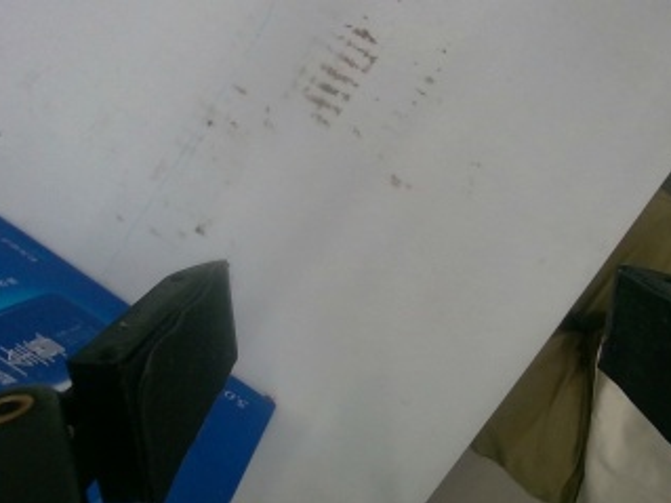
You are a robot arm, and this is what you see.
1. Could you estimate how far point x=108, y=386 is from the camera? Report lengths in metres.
0.064 m
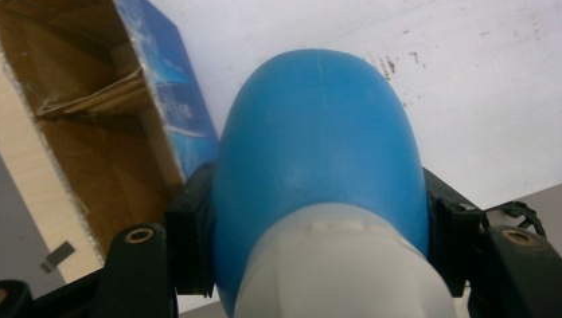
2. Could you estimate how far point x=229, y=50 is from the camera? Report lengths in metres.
0.388 m
